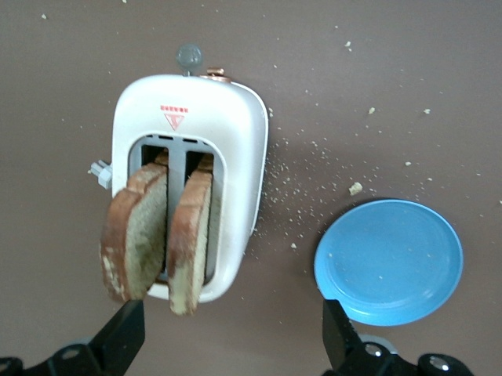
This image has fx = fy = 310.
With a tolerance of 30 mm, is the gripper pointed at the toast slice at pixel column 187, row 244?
no
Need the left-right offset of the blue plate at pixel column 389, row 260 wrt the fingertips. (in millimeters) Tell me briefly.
207 mm to the right, more or less.
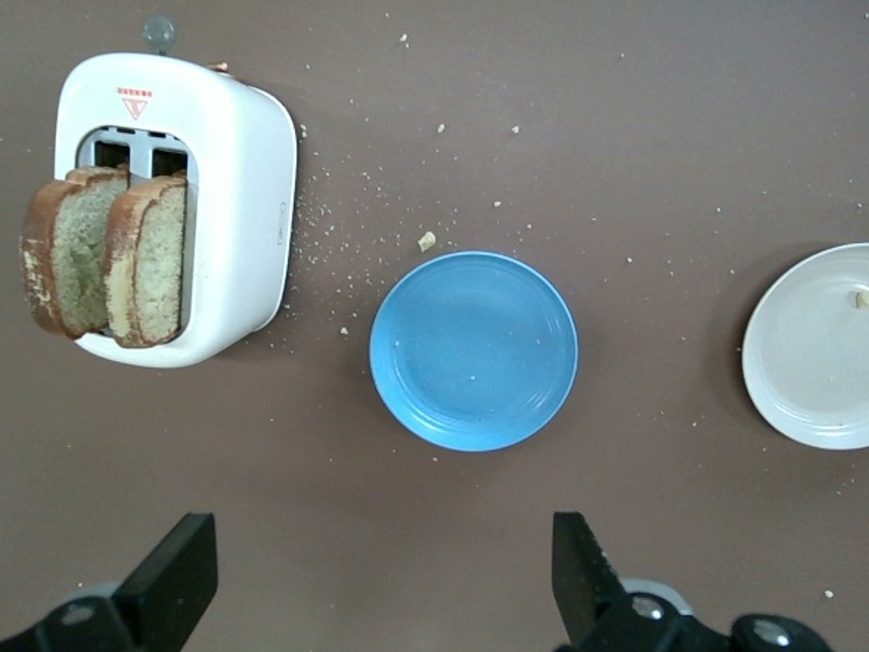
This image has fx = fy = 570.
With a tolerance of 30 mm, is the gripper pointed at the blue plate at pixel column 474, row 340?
no
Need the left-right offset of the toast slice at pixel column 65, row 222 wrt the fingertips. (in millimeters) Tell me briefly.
206 mm to the left, more or less.
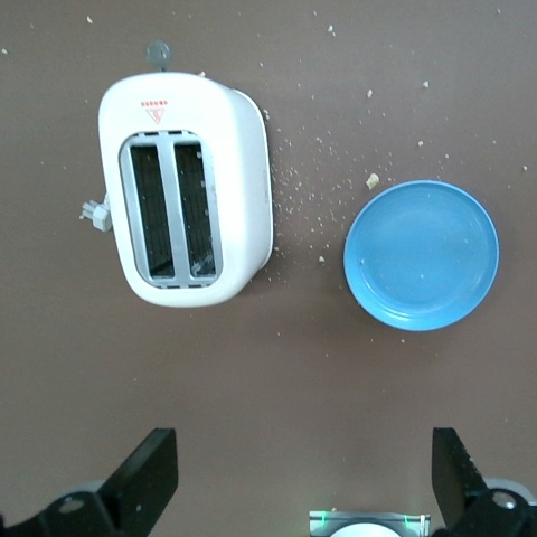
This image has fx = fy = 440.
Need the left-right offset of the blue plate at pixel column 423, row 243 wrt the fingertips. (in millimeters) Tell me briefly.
127 mm to the right, more or less.
